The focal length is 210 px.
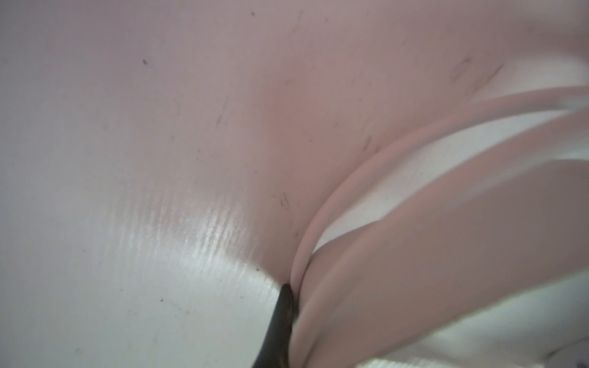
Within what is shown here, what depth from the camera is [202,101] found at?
69mm

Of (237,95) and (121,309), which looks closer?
(237,95)

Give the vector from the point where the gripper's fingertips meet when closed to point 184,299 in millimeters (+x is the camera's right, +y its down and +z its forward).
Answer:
(-51, 1, 2)

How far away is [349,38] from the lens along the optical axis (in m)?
0.07

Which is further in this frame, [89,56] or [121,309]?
[121,309]

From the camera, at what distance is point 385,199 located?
8.4cm

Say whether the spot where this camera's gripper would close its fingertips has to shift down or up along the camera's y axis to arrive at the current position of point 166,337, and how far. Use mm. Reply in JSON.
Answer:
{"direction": "down", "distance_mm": 23}

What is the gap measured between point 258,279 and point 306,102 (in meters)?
0.07

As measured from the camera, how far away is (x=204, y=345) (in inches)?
4.19

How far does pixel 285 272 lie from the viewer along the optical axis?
0.09m

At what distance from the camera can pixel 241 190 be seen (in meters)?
0.08

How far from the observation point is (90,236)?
0.08 m

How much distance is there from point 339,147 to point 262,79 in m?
0.04

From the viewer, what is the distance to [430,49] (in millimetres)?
67

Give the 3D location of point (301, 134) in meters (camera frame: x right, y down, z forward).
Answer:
(0.002, -0.016, 0.074)

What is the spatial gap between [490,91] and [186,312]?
0.15 m

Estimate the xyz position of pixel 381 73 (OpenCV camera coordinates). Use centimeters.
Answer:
(2.9, -3.3, 6.9)

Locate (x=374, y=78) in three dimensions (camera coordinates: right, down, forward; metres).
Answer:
(0.026, -0.032, 0.069)

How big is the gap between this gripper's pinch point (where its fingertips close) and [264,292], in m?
0.01

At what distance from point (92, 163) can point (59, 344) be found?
0.10 metres

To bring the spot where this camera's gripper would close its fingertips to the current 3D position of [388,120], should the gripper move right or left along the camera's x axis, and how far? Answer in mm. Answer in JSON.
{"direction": "right", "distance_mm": 34}

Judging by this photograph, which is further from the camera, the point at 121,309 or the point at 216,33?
the point at 121,309

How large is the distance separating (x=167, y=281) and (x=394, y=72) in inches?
4.76

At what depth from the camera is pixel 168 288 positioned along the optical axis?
93mm
